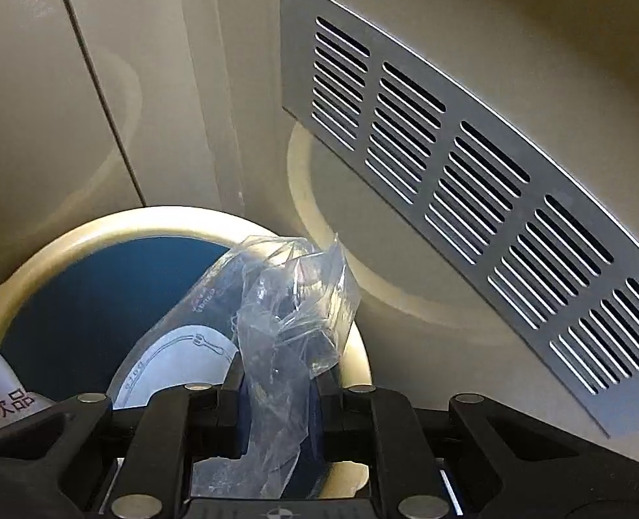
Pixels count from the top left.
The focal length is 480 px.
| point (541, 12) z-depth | 10.7 centimeters |
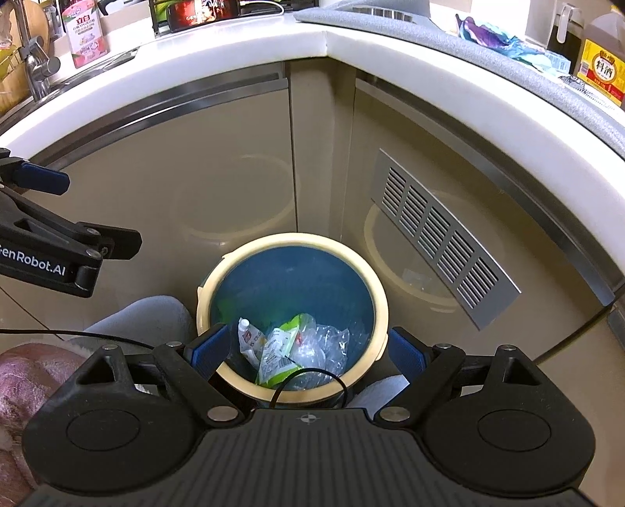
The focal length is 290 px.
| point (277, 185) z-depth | 44.4 centimeters |
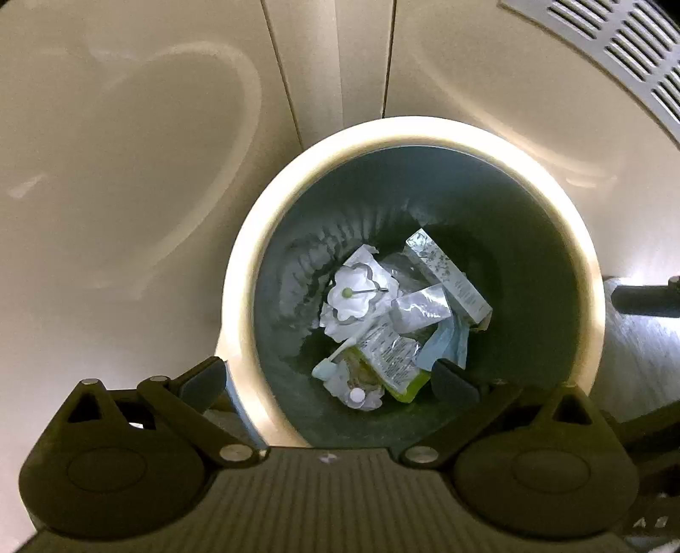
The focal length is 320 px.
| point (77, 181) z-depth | 8.9 centimeters |
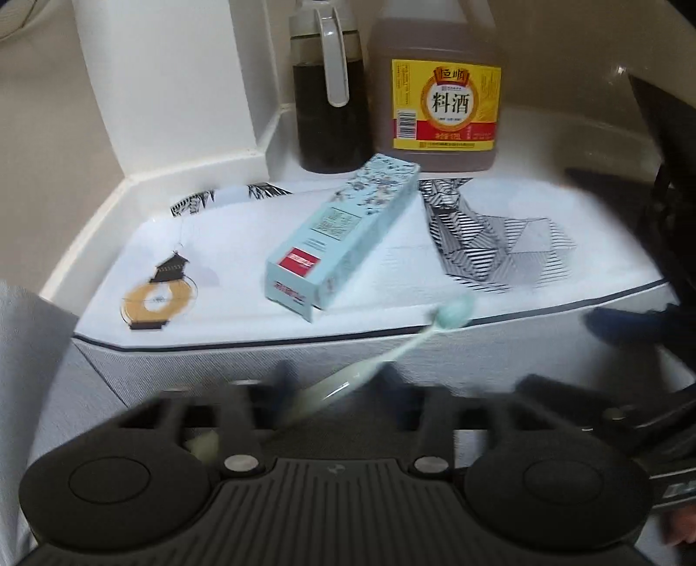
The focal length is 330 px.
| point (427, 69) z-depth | 23.8 centimeters |
